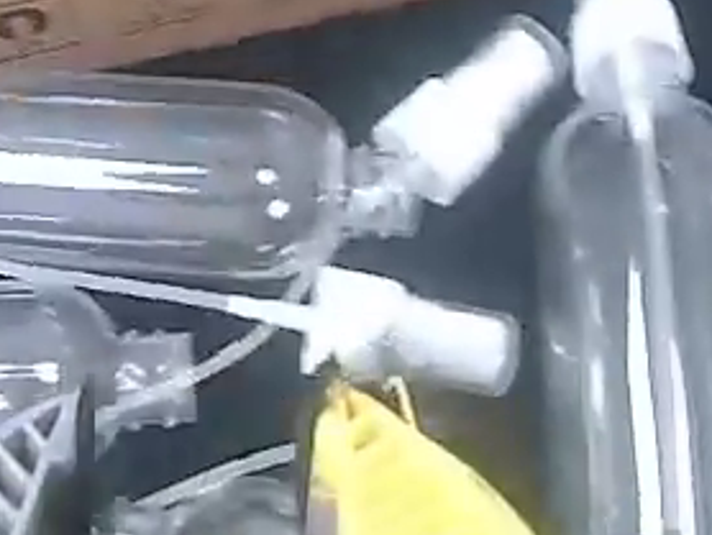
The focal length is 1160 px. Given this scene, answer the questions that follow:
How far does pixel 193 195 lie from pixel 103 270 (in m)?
0.026

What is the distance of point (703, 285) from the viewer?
241mm

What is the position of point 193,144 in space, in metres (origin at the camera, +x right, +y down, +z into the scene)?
(-0.035, -0.026, 0.248)

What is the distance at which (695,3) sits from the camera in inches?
11.27

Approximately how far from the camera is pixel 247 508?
0.761ft

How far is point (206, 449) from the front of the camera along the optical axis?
0.254 m

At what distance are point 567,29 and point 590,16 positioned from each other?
15 mm

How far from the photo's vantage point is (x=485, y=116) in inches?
10.53

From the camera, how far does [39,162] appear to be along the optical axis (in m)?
0.246

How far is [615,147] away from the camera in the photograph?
25.2 centimetres

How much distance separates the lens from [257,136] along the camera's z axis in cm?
24.9

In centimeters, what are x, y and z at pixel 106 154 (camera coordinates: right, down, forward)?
(-5.4, -2.4, 24.7)

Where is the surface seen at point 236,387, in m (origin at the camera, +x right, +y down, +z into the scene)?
(-0.026, 0.027, 0.257)

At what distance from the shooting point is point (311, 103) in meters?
0.255

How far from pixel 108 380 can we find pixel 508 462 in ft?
0.284
